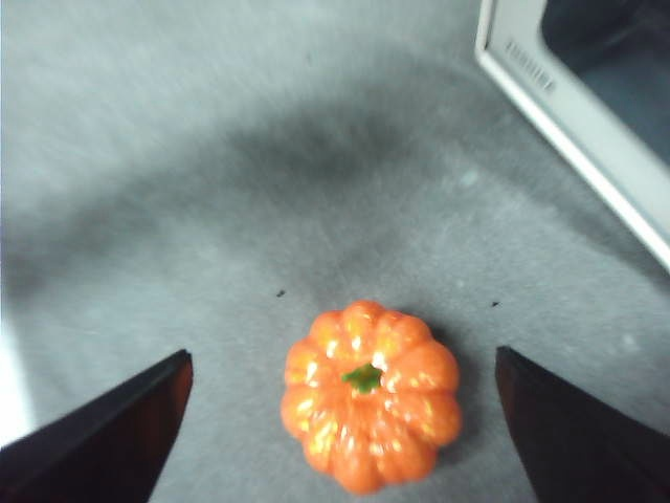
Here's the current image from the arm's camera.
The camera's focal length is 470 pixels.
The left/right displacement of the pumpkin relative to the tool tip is 0.011 m to the right.
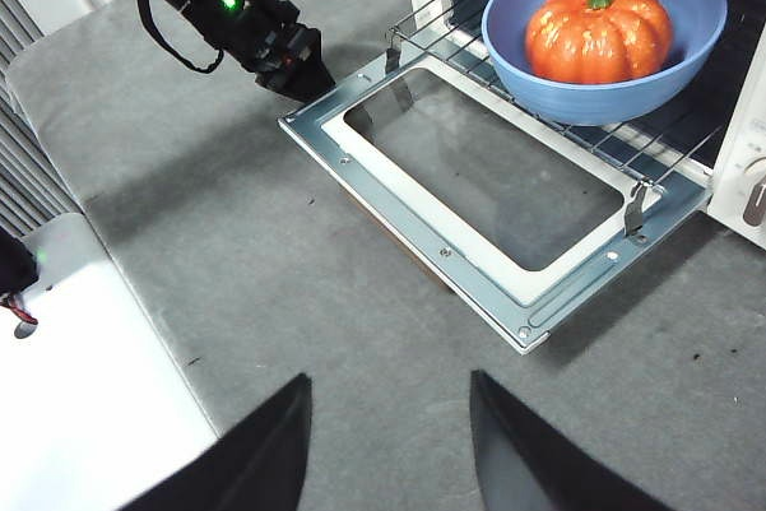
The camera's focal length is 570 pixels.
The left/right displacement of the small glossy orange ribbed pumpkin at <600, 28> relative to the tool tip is 0.118 m to the right.
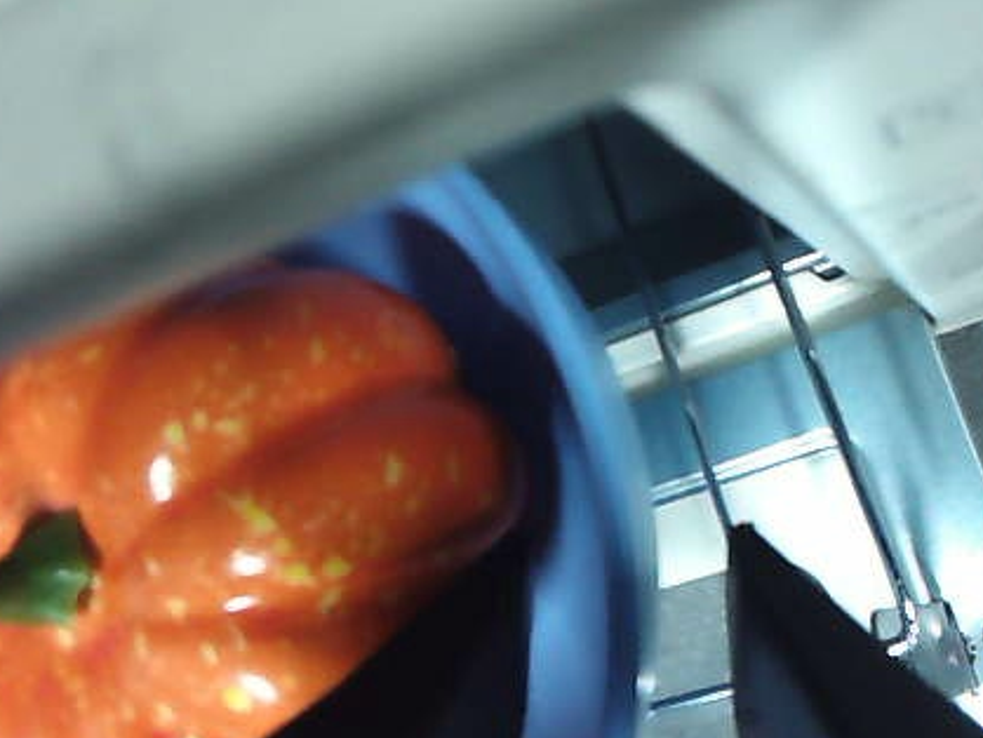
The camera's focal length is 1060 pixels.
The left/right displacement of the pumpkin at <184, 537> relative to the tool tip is 0.046 m to the left.
